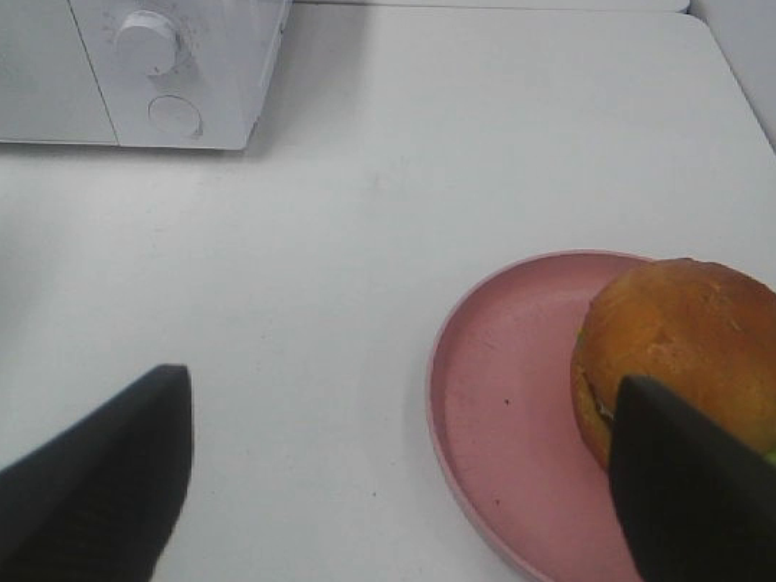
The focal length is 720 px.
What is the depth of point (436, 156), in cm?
53.9
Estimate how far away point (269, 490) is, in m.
0.362
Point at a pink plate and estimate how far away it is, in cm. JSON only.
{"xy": [523, 476], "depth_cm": 36.1}
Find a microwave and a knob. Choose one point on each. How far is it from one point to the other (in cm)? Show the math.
Microwave: at (117, 29), depth ≈ 45.6 cm
Knob: at (146, 36), depth ≈ 44.2 cm
Offset across the image ≈ 2.4 cm
Depth offset = 45.6 - 44.2 = 1.4 cm
Total distance = √(offset across the image² + depth offset²) = √(2.4² + 1.4²) = 2.8 cm
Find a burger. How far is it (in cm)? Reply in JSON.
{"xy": [693, 324], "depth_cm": 31.0}
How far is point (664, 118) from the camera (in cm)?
57.4
